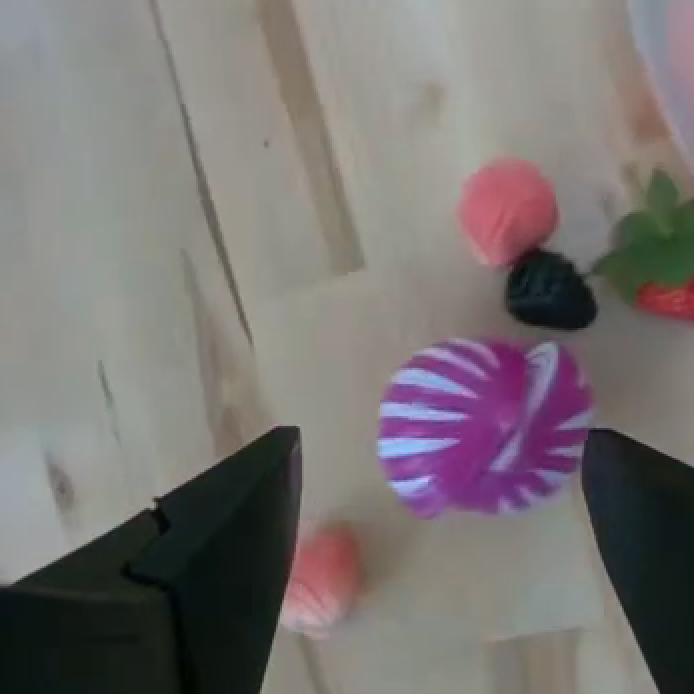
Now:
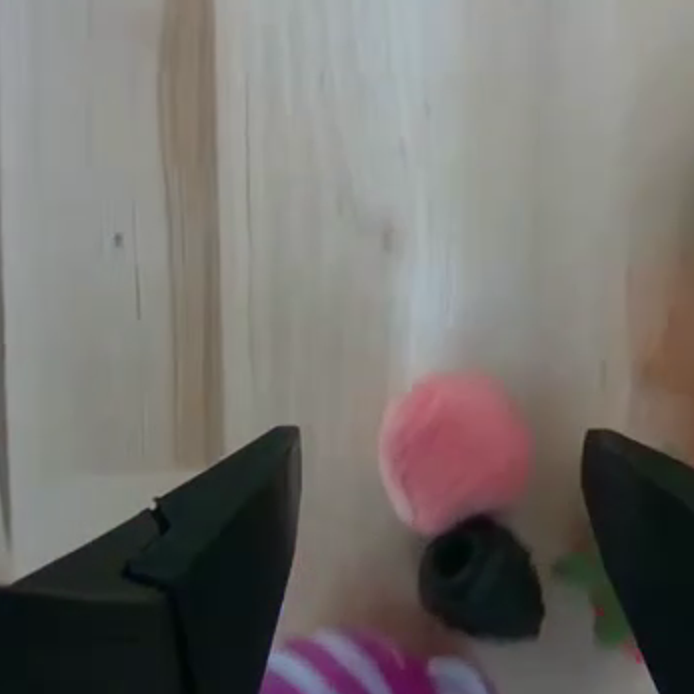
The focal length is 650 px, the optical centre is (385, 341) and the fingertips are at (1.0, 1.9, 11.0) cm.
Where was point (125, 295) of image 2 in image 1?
[279, 176]
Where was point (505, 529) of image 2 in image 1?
[550, 251]
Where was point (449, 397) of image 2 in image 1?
[494, 179]
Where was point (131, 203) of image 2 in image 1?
[267, 118]
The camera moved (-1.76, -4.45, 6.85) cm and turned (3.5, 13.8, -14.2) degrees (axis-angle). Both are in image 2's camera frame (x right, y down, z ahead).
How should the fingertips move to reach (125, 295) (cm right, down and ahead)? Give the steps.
Match in image 1: (279, 176)
Lens distortion: small
Corrected for the turn = (279, 176) rotated by (-3.5, -13.8, 14.2) degrees = (156, 167)
Parallax in y = 167 - 295 = -128 px
Pixels from centre = 167 - 341 = -174 px
Depth = (focal length * move down - pixels from centre * move ahead) / parallax = (650 * (-4.45) - (-174) * 6.85) / (-128) = (-2892.5 - (-1191.9)) / (-128) = -1700.6 / (-128) = 13.3 cm
Right of the camera = (x - centre x) * depth / focal length = (125 - 385) * 13.3 / 650 = -5.3 cm
Down from the camera = (y - centre y) * depth / focal length = (295 - 341) * 13.3 / 650 = -0.9 cm
Offset = (right, down, depth) - fingertips = (-5.3, -0.9, 13.3) - (1.0, 1.9, 11.0) = (-6.3, -2.8, 2.3) cm
Between the fingers? no
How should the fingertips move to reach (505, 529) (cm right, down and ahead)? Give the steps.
Match in image 1: (550, 251)
Lens distortion: small
Corrected for the turn = (550, 251) rotated by (-3.5, -13.8, 14.2) degrees = (403, 316)
Parallax in y = 316 - 529 = -213 px
Pixels from centre = 316 - 341 = -25 px
Depth = (focal length * move down - pixels from centre * move ahead) / parallax = (650 * (-4.45) - (-25) * 6.85) / (-213) = (-2892.5 - (-171.25)) / (-213) = -2721.25 / (-213) = 12.8 cm
Right of the camera = (x - centre x) * depth / focal length = (505 - 385) * 12.8 / 650 = 2.4 cm
Down from the camera = (y - centre y) * depth / focal length = (529 - 341) * 12.8 / 650 = 3.7 cm
Offset = (right, down, depth) - fingertips = (2.4, 3.7, 12.8) - (1.0, 1.9, 11.0) = (1.4, 1.8, 1.8) cm
Between the fingers? no
